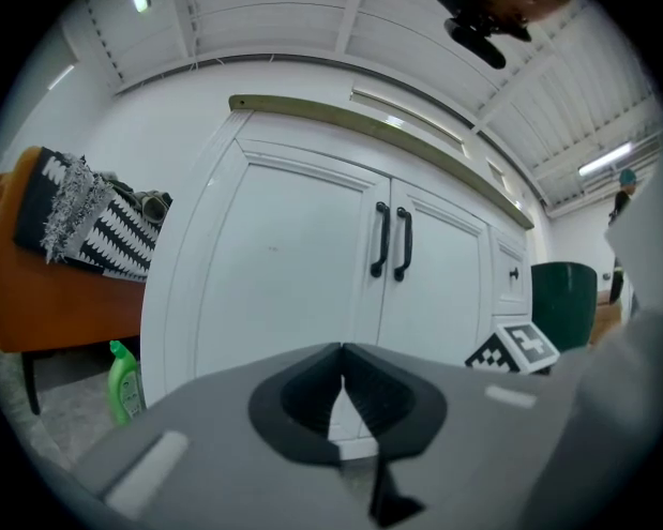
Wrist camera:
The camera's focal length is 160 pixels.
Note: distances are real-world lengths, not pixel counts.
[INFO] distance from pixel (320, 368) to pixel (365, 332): 14.2 cm
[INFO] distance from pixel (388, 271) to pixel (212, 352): 26.6 cm
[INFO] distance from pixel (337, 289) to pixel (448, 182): 35.1 cm
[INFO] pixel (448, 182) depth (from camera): 29.5 cm
